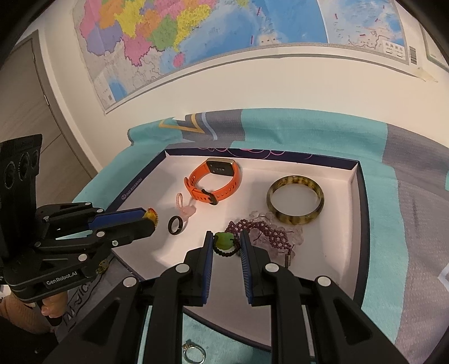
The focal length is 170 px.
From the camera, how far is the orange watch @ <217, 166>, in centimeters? The camera is 22.4 cm from the orange watch @ <217, 166>.
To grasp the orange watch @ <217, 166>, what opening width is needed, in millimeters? It's about 68 mm across.
